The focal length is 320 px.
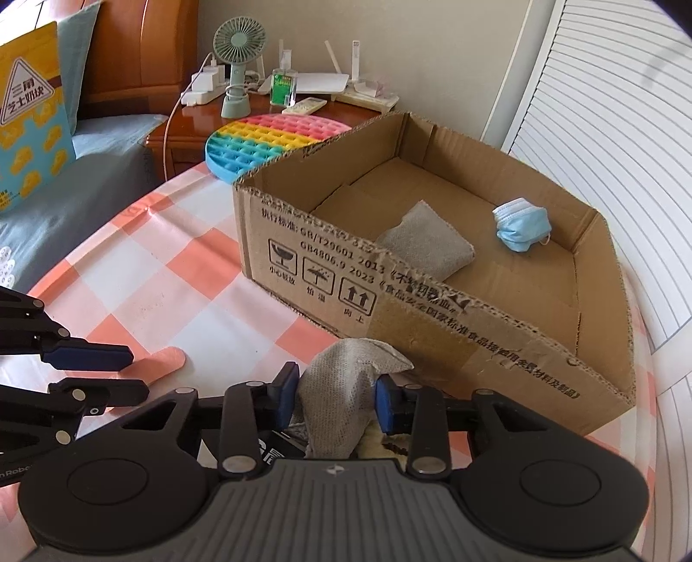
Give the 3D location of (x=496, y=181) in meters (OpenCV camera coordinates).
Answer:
(0.176, -0.126, 0.307)

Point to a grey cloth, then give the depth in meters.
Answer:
[341,389], 0.126 meters

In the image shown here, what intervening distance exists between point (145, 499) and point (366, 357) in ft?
0.327

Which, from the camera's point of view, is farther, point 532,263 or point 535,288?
point 532,263

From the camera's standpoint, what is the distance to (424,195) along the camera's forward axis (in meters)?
0.306

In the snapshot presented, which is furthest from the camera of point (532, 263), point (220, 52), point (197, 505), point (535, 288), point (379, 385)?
point (220, 52)

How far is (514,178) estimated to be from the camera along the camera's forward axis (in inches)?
11.52

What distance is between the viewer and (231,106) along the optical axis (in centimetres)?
52.5

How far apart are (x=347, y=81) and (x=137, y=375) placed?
76.4 cm

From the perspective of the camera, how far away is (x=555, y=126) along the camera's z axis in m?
0.520

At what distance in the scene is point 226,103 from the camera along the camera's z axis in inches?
20.58

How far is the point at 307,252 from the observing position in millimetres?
167

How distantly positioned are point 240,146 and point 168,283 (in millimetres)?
199

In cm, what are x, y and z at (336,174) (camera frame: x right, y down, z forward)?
(0.1, -10.4, 26.0)

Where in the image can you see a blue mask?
[521, 228]

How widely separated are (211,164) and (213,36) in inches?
25.54

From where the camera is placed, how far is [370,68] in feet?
2.273

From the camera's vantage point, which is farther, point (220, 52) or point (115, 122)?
point (115, 122)

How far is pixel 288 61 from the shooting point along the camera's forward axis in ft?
1.728
